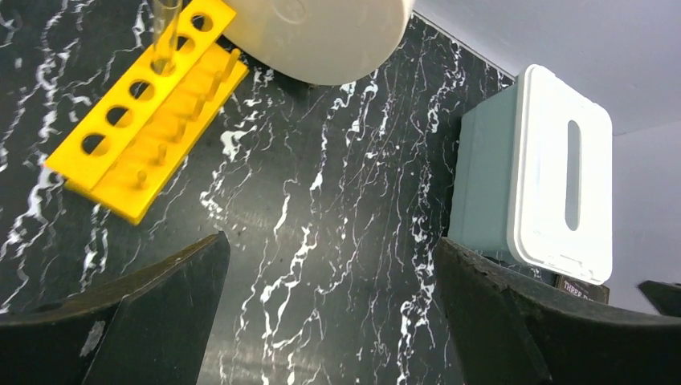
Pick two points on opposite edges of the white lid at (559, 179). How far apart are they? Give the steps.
Real size ≈ 28.4 cm
Edges: (559, 79), (559, 273)
Size in pixels = 273 − 79 = 194 px
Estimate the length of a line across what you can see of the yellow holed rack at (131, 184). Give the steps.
Real size ≈ 22.6 cm
Edges: (87, 197), (220, 47)
Size in pixels = √((220 − 87)² + (197 − 47)²) = 200 px
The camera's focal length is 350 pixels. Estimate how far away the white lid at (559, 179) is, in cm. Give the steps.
Distance = focal length × real size / size in pixels = 350 × 28.4 / 194 = 51.2 cm
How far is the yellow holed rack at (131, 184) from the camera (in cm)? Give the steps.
Distance = focal length × real size / size in pixels = 350 × 22.6 / 200 = 39.6 cm
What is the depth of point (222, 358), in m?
0.398
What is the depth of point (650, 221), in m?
0.753
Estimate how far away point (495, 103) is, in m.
0.545
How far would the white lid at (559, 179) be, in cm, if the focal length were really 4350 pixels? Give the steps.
Distance = focal length × real size / size in pixels = 4350 × 28.4 / 194 = 636.8 cm
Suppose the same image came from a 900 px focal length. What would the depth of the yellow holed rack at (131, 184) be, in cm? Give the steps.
Distance = focal length × real size / size in pixels = 900 × 22.6 / 200 = 101.7 cm
